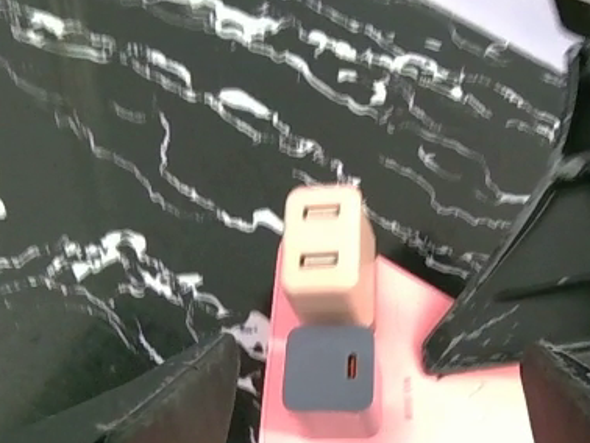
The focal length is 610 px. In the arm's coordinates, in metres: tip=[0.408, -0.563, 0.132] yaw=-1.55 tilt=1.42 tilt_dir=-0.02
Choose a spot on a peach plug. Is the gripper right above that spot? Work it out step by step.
Peach plug: at (326, 256)
Where the gripper would land: (340, 411)
Error right in the picture ≈ -0.010 m
Error up in the picture ≈ 0.045 m
Picture right, in the arm's axes = (cos(yaw), sin(yaw)) = (cos(-1.55), sin(-1.55)) = (0.021, -1.000)
Picture up, in the arm's axes = (-sin(yaw), cos(yaw)) = (1.000, 0.021)
Move = error right * picture right + error up * picture up = -0.010 * (0.021, -1.000) + 0.045 * (1.000, 0.021) = (0.045, 0.011) m
New position = tip + move = (0.408, -0.563) + (0.045, 0.011) = (0.453, -0.552) m
Length of the move = sqrt(0.045^2 + 0.011^2) = 0.046 m
Lined up (within 0.02 m)? 0.046 >= 0.02, so no
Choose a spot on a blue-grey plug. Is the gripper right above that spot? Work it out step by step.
Blue-grey plug: at (336, 381)
Where the gripper would land: (340, 411)
Error right in the picture ≈ -0.002 m
Error up in the picture ≈ 0.009 m
Picture right, in the arm's axes = (cos(yaw), sin(yaw)) = (cos(-1.55), sin(-1.55)) = (0.021, -1.000)
Picture up, in the arm's axes = (-sin(yaw), cos(yaw)) = (1.000, 0.021)
Move = error right * picture right + error up * picture up = -0.002 * (0.021, -1.000) + 0.009 * (1.000, 0.021) = (0.009, 0.002) m
New position = tip + move = (0.408, -0.563) + (0.009, 0.002) = (0.417, -0.561) m
Length of the move = sqrt(0.009^2 + 0.002^2) = 0.009 m
Lined up (within 0.02 m)? 0.009 < 0.02, so yes
